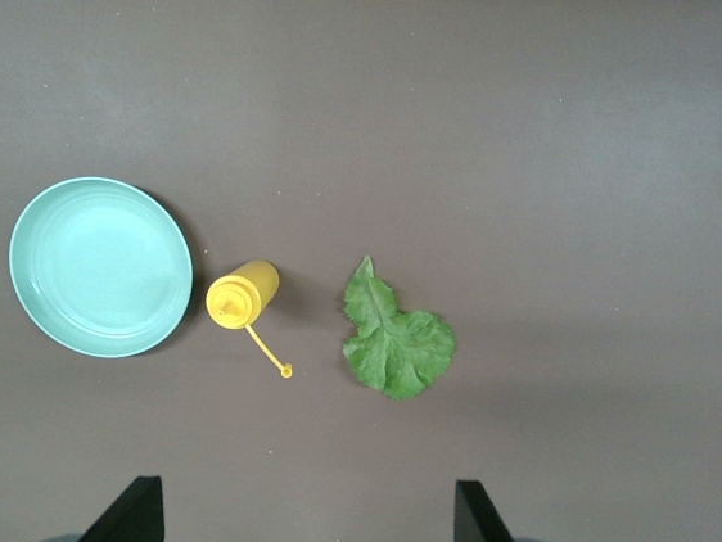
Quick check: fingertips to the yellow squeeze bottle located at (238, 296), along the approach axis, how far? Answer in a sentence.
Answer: In the pointing direction, the distance still to close between the jaws and the yellow squeeze bottle located at (238, 296) is 25.8 cm.
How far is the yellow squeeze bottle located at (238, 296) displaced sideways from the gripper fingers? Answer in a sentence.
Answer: Measured left/right from the fingertips, the yellow squeeze bottle located at (238, 296) sits 7.7 cm left.
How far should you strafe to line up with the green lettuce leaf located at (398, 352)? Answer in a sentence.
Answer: The lateral shift required before the jaws line up with the green lettuce leaf located at (398, 352) is 7.5 cm right.
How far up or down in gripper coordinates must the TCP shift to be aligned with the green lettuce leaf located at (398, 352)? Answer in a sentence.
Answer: The up/down offset of the green lettuce leaf located at (398, 352) from the tool axis, in the end effector's frame, is 3.6 cm down.
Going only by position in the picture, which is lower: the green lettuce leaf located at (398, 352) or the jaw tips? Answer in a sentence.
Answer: In the picture, the jaw tips appear lower than the green lettuce leaf located at (398, 352).
